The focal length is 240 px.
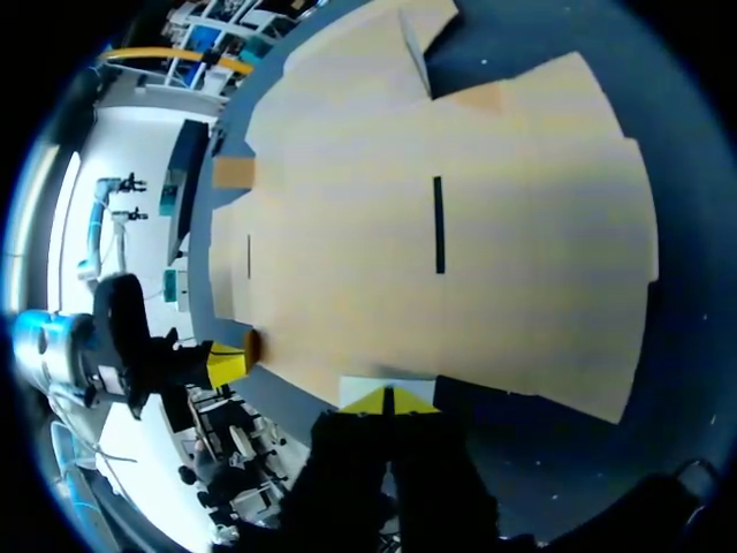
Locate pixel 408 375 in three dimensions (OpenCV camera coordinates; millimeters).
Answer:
(11, 38, 112)

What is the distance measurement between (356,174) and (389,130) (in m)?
0.032

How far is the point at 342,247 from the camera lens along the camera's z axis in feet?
0.434

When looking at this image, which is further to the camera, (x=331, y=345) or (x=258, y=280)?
(x=258, y=280)

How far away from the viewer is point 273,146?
7.31 inches

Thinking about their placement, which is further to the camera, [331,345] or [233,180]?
[233,180]

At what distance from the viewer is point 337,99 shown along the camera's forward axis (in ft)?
0.437

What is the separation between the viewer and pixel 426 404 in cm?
8.8

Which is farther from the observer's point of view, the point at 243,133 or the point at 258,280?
the point at 243,133

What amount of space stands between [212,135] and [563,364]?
840 mm

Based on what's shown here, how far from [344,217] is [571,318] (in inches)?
4.83

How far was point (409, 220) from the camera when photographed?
10.7cm

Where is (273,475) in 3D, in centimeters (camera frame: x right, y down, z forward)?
(-129.3, 207.1, 199.3)

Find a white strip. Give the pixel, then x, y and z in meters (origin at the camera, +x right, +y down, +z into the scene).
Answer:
(358,387), at (-0.015, 0.052, 0.130)

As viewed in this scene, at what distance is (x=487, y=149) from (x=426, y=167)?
3.0 centimetres

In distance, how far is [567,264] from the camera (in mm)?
70

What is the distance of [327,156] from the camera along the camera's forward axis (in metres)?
0.139

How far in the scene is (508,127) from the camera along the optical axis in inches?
2.93
